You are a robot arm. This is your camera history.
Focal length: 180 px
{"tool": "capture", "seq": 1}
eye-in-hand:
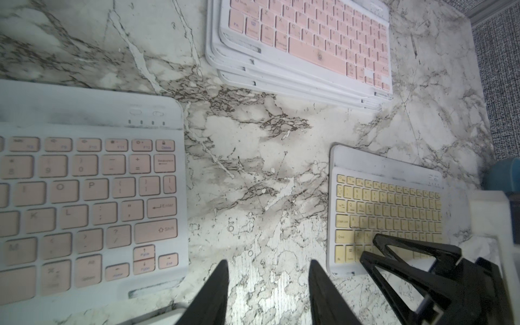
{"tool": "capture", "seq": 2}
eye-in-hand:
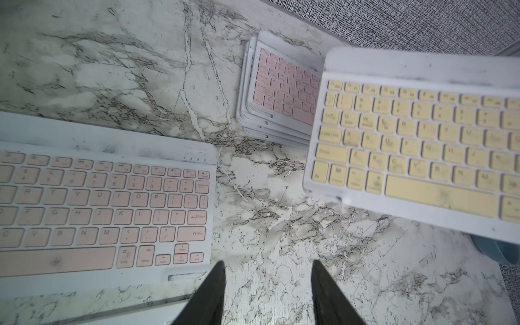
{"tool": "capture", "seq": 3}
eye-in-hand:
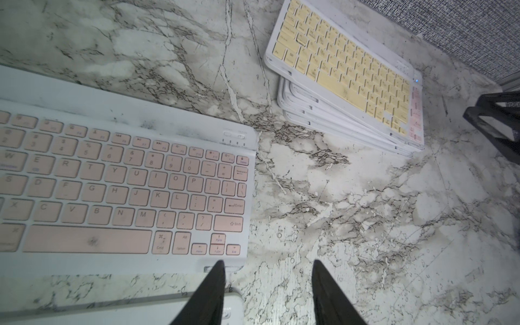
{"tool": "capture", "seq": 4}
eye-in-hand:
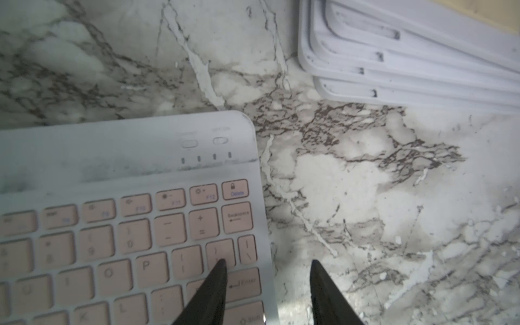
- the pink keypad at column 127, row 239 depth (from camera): 3.4 inches
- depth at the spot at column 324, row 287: 2.8 inches
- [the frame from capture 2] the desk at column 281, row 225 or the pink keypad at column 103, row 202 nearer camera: the pink keypad
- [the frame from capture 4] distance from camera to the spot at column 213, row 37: 3.9 inches
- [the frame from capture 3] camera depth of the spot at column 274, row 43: 8.5 inches
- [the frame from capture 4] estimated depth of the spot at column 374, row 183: 4.5 inches
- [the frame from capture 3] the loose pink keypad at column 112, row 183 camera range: 6.3 inches
